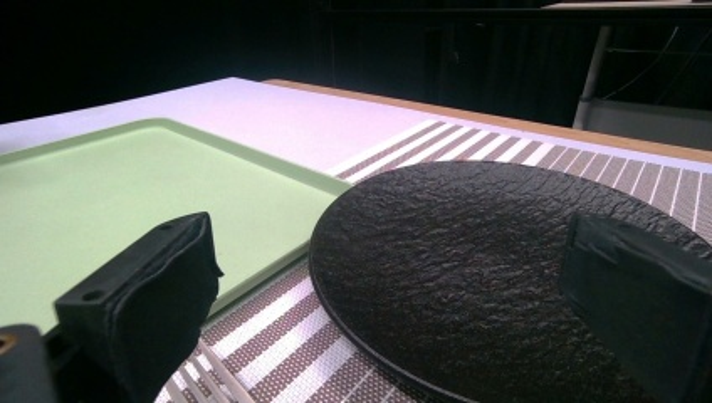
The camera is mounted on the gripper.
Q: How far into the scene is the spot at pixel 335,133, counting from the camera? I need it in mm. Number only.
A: 431
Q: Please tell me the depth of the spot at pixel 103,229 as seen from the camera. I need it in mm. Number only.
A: 268
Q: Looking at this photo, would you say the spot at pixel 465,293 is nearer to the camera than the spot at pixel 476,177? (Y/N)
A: Y.
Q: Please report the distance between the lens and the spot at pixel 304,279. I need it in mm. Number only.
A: 216
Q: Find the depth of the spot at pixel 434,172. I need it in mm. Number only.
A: 283
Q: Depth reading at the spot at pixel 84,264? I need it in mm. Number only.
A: 234
